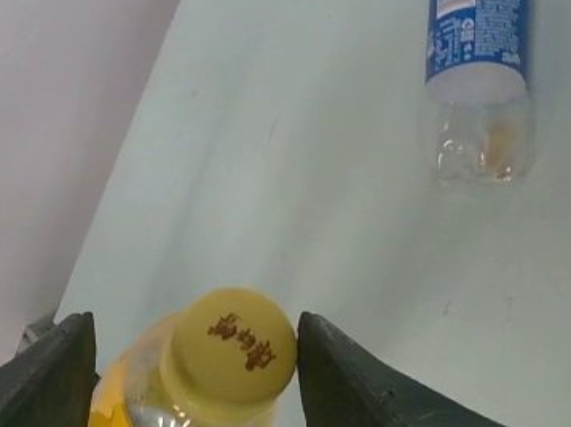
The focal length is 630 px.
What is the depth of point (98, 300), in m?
0.741
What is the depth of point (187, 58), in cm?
70.8
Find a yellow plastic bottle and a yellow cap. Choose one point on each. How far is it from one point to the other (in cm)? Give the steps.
Yellow plastic bottle: pixel (184, 407), depth ≈ 14.4 cm
Yellow cap: pixel (230, 354), depth ≈ 13.9 cm
Difference in the image plane ≈ 1.7 cm
Depth difference = 14.4 - 13.9 = 0.5 cm
Distance = √(difference in the image plane² + depth difference²) = √(1.7² + 0.5²) = 1.8 cm
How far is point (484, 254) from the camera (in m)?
0.397
